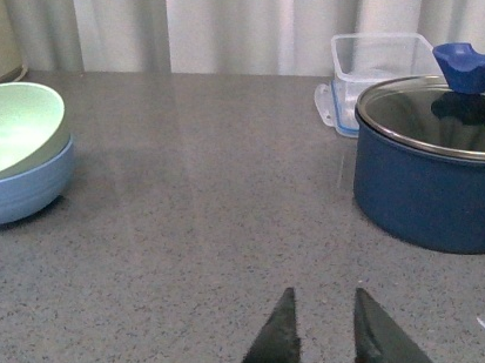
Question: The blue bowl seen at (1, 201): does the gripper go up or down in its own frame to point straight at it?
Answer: down

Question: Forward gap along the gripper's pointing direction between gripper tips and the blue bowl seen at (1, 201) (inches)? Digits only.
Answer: 9.1

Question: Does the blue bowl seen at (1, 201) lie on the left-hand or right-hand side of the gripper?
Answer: left

